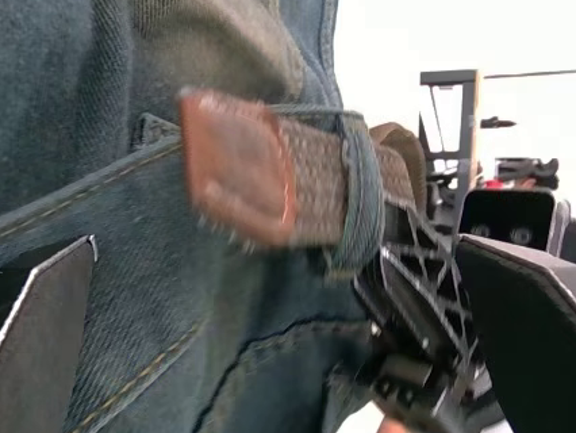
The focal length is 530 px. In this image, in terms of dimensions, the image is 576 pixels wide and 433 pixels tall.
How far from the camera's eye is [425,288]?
0.180 metres

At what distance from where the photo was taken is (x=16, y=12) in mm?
88

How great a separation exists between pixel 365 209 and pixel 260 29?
7.3cm

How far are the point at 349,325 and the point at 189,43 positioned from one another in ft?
0.432

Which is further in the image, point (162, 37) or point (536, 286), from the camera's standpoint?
point (162, 37)

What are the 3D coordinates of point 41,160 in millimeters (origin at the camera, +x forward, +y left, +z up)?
(103, 50, 11)

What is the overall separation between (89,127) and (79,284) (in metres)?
0.040

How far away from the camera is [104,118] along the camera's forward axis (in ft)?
0.381

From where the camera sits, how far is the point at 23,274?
7.2 cm

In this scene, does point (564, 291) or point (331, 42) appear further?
point (331, 42)

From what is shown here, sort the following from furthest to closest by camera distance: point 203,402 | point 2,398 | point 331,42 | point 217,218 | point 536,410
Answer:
point 331,42, point 203,402, point 217,218, point 536,410, point 2,398

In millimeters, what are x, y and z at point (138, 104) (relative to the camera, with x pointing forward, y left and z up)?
(129, 37, 28)

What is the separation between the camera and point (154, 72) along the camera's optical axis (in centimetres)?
13.4

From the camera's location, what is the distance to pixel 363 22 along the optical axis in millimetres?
366

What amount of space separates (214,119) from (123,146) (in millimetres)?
28

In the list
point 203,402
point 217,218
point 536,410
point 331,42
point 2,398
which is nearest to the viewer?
point 2,398

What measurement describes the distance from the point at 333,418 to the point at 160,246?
5.52 inches

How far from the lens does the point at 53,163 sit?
4.18 inches

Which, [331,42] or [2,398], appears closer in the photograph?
[2,398]

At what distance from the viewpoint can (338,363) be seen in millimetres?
225

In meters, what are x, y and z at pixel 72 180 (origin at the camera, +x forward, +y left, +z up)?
(0.109, 0.046, 0.008)

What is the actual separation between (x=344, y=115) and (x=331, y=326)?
0.092 m

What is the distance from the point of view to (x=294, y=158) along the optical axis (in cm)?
12.6
